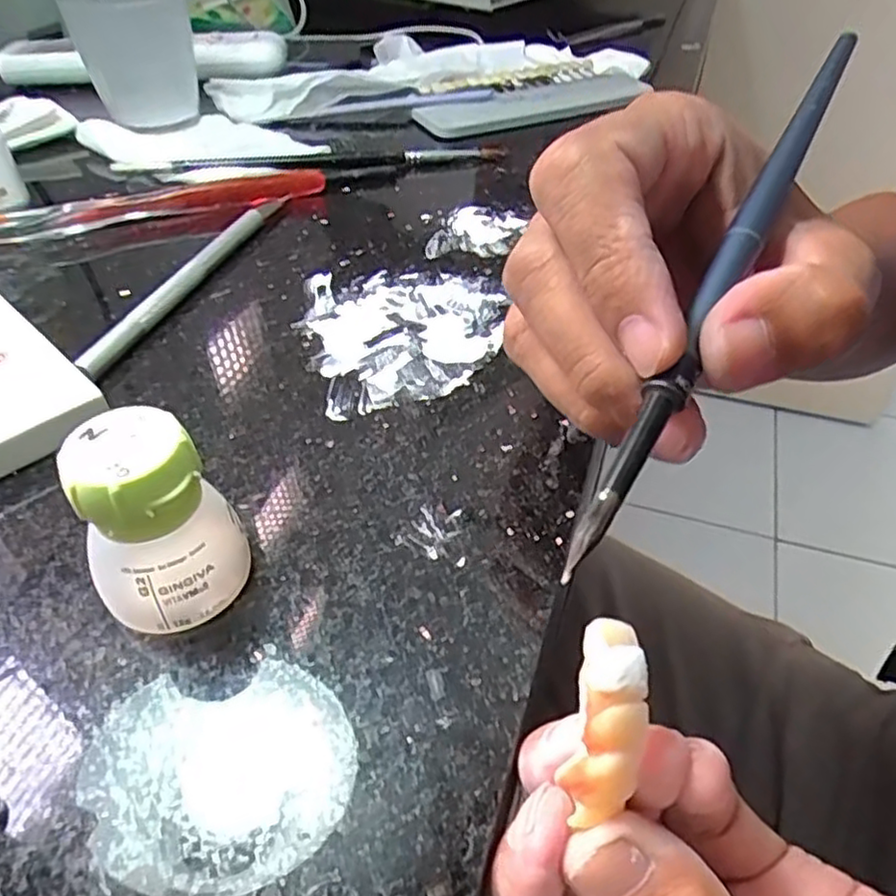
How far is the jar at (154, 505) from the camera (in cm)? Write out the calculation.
Opposite edges: (97, 415), (202, 624)
Real size ≈ 5.0 cm
Apparent size = √((202 − 97)² + (624 − 415)²) = 234 px
Focal length ≈ 680 px
Distance from the camera = focal length × real size / apparent size = 680 × 5.0 / 234 = 14.5 cm
